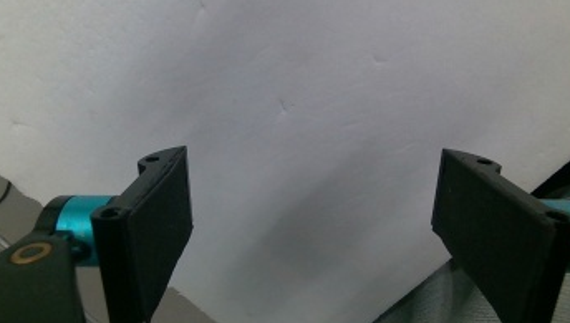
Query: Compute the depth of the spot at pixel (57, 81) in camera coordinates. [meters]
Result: 0.136 m
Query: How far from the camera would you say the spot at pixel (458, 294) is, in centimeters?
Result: 14.5 cm
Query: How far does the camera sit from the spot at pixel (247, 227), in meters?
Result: 0.145 m
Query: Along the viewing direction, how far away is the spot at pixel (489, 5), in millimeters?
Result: 120 mm
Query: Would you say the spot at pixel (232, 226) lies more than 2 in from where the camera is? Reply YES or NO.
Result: YES
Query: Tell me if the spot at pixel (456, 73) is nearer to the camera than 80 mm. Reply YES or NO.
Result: NO
